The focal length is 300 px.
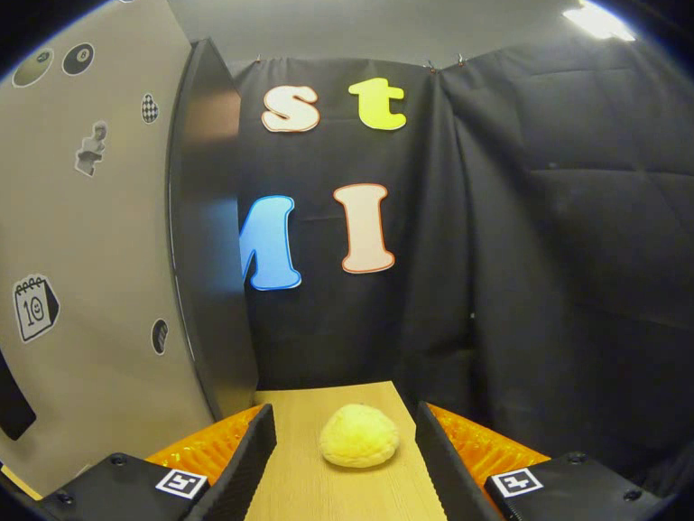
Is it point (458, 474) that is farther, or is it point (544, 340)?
point (544, 340)

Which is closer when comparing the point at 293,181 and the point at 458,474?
the point at 458,474

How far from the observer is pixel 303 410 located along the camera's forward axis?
2.067ft

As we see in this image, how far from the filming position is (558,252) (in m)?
0.602

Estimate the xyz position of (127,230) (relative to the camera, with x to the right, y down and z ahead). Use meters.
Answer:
(-0.218, -0.041, 0.224)

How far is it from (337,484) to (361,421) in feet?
0.494

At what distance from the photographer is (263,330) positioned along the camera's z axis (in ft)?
2.523

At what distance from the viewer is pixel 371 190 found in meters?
0.835

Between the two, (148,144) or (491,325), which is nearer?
(148,144)

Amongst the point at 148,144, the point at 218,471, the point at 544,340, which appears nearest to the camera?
the point at 218,471

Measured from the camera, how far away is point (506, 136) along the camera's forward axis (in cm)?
69.5

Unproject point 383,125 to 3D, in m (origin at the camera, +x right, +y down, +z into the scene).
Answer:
(0.120, -0.519, 0.858)

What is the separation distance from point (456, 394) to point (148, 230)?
0.953 meters

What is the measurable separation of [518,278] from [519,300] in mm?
69

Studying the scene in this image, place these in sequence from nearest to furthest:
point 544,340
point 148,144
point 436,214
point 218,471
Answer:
point 218,471, point 148,144, point 544,340, point 436,214

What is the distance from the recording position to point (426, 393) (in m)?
0.823

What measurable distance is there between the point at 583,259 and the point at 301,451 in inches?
32.78

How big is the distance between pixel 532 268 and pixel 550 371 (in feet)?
1.096

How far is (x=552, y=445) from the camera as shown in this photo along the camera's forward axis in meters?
0.513

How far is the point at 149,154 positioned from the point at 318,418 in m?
0.685

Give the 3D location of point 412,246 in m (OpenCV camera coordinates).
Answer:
(0.197, -0.048, 0.840)

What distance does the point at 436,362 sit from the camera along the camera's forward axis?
82.7cm

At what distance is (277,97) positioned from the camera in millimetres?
801
